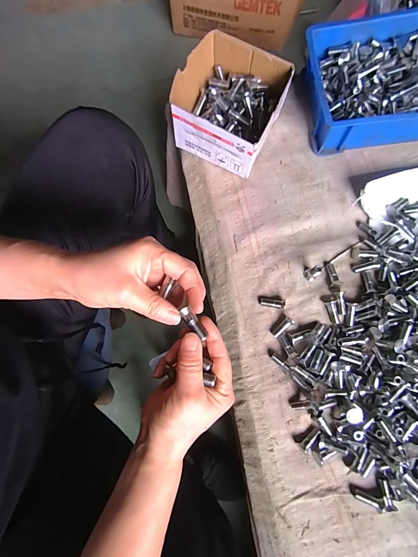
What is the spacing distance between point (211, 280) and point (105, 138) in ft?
0.750

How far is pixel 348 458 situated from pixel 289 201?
1.238 feet

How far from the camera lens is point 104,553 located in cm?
22.4

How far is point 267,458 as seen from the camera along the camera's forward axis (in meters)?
0.372

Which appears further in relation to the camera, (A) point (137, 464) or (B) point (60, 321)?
(B) point (60, 321)

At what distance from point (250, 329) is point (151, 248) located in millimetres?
217

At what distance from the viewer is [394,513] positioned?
347 mm

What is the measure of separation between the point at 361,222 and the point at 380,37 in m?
0.286

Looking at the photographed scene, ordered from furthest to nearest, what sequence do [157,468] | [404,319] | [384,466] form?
[404,319] → [384,466] → [157,468]

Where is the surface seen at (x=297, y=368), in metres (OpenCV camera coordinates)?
(0.123, 0.126, 0.388)

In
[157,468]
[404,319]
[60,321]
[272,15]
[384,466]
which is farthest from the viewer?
[272,15]

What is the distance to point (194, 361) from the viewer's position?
0.249m

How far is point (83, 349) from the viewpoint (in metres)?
0.508

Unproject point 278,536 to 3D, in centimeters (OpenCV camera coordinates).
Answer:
(9.0, 33.4, 35.3)

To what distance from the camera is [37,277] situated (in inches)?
9.67

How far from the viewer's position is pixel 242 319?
408 mm

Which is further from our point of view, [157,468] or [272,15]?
[272,15]

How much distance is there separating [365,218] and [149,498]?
1.529ft

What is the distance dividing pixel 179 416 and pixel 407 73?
0.581 metres

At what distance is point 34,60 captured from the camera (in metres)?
0.916

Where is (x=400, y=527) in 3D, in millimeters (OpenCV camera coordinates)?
(251, 325, 349)

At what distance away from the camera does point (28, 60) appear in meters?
0.912

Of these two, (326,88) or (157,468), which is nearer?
(157,468)
